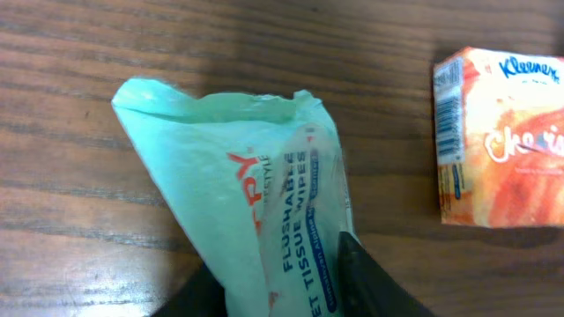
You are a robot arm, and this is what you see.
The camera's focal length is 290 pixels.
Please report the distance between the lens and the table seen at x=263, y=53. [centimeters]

~12.1 centimeters

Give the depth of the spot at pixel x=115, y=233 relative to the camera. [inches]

~4.0 inches

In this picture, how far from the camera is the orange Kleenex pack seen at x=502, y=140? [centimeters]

~11.0 centimeters

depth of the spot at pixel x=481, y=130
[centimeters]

~11.2 centimeters

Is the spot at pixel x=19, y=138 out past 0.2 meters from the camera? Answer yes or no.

no

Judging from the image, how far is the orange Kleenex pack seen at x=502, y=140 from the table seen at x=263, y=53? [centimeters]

~10.1 centimeters

